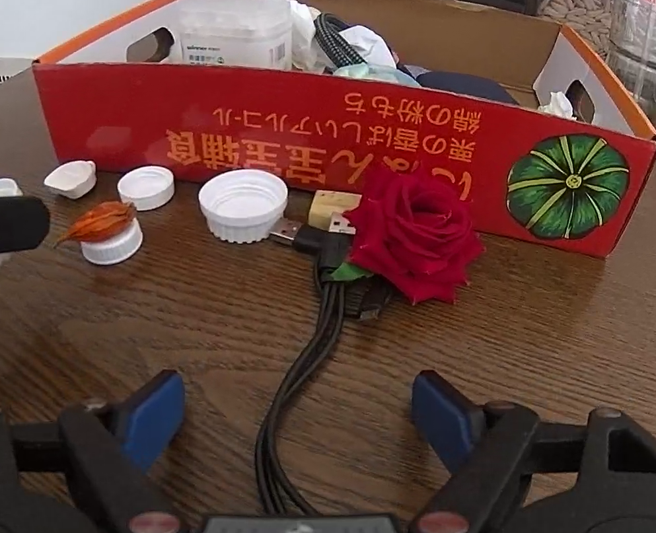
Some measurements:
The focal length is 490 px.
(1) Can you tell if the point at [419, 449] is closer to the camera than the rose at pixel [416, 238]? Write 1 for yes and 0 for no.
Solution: 1
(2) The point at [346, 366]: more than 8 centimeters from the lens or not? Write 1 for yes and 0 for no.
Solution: 1
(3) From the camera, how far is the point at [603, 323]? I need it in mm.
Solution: 197 millimeters
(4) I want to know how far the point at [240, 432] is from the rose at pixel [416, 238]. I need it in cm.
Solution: 9.6 centimeters
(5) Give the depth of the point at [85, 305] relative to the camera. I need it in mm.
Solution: 192 millimeters
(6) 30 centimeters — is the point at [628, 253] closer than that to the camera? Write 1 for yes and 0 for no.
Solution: 1
